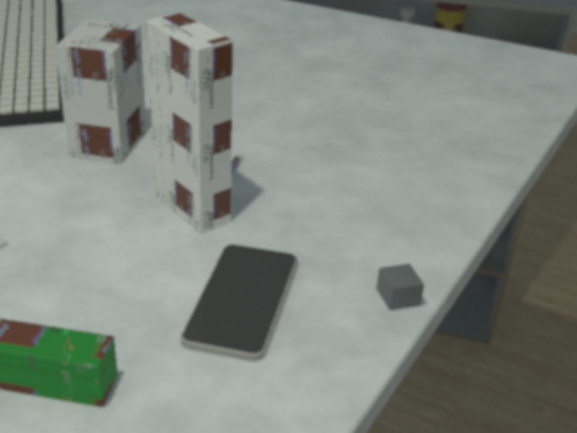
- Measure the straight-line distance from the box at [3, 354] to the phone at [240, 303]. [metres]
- about 0.213 m
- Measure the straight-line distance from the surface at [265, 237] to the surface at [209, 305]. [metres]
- about 0.129 m
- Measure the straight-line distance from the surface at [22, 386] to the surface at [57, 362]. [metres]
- about 0.047 m
